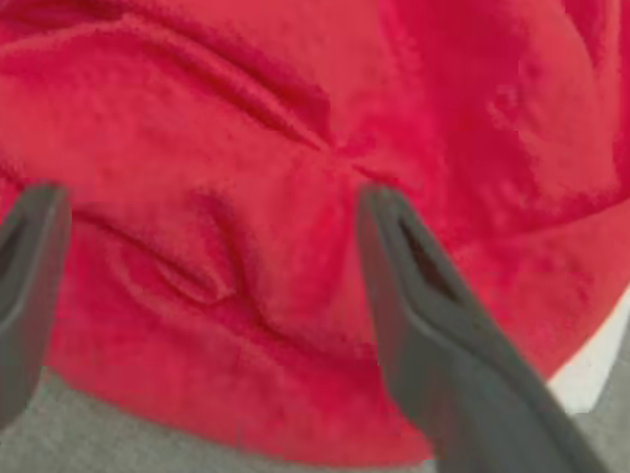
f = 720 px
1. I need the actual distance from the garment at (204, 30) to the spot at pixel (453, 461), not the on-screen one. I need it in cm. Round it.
about 11 cm
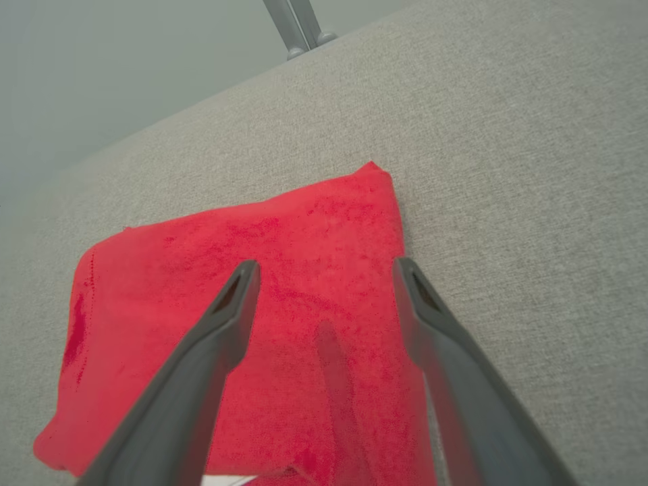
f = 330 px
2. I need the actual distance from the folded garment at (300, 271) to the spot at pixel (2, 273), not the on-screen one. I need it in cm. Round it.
about 40 cm
